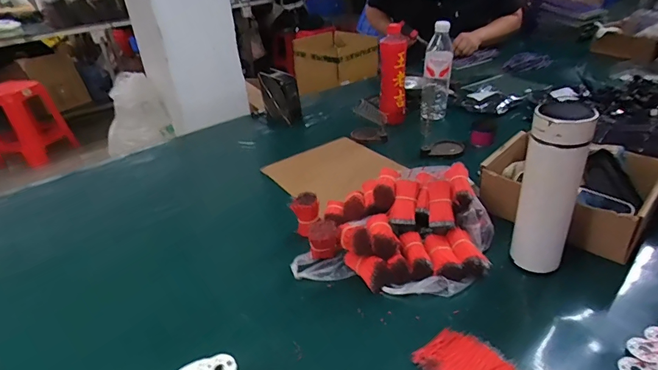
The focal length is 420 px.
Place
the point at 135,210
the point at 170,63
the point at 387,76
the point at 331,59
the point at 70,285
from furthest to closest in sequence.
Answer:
the point at 331,59
the point at 170,63
the point at 387,76
the point at 135,210
the point at 70,285

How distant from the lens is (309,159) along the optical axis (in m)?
0.854

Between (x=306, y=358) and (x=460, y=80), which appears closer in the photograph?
(x=306, y=358)

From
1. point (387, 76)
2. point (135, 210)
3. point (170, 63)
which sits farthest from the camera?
point (170, 63)

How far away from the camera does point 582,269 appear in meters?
0.577

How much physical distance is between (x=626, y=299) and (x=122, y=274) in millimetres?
816

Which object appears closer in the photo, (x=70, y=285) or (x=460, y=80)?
(x=70, y=285)

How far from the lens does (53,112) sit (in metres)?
2.462

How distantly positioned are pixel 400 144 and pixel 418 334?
0.489 m

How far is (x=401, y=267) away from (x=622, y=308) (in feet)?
0.867

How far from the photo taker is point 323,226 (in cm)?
57.5

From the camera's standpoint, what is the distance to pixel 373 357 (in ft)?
1.565

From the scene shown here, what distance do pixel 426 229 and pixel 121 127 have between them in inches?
65.19

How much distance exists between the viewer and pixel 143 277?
816 millimetres

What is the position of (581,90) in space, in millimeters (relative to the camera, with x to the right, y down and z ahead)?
(591, -222, 972)

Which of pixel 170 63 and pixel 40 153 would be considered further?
pixel 40 153

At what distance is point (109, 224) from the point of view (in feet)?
2.624

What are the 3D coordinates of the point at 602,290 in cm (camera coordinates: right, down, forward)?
(36.8, 14.2, 55.9)

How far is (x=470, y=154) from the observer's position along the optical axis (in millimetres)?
832

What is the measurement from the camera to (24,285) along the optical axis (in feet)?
2.320

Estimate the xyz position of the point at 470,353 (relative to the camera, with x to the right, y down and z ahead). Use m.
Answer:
(0.149, 0.178, 0.437)

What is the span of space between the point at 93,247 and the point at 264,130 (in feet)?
1.483

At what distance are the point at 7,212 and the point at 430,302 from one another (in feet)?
2.335
